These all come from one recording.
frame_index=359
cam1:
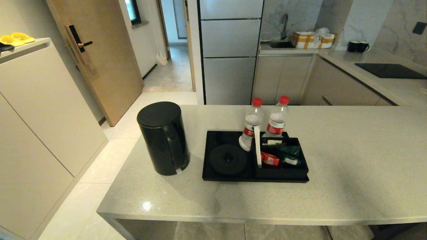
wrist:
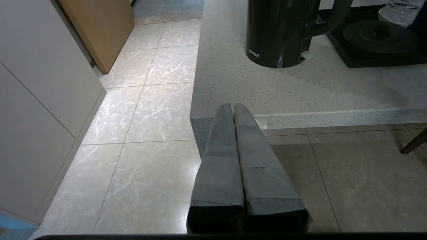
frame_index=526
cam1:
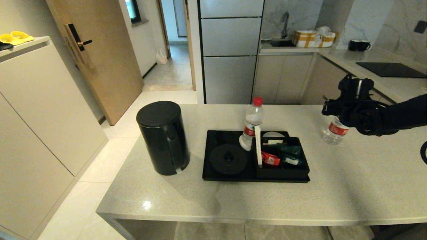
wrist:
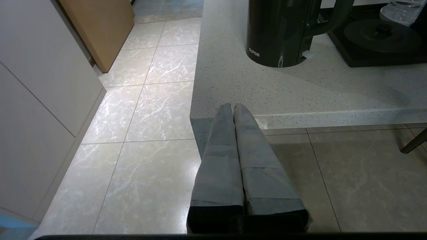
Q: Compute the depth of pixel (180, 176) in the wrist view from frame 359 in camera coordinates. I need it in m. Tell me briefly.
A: It's roughly 1.27 meters from the lens.
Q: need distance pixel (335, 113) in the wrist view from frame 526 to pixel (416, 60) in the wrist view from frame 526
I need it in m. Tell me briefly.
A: It's about 0.22 meters.
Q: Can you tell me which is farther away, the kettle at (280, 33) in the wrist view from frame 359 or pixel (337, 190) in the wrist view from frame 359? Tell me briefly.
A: My answer is pixel (337, 190) in the wrist view from frame 359.
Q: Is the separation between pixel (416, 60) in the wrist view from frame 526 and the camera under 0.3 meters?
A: No.
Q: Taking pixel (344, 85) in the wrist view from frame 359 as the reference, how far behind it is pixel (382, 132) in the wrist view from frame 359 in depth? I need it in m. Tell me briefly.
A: Looks like 0.94 meters.
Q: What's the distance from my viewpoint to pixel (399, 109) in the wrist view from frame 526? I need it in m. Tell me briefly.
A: 0.36 meters.
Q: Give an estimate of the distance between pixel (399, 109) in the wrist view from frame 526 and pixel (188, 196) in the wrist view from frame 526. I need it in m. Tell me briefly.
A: ~1.03 meters
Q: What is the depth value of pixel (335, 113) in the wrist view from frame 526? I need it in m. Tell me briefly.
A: Maybe 0.37 meters.
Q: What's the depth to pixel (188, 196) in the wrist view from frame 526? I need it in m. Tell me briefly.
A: Depth: 1.18 meters.
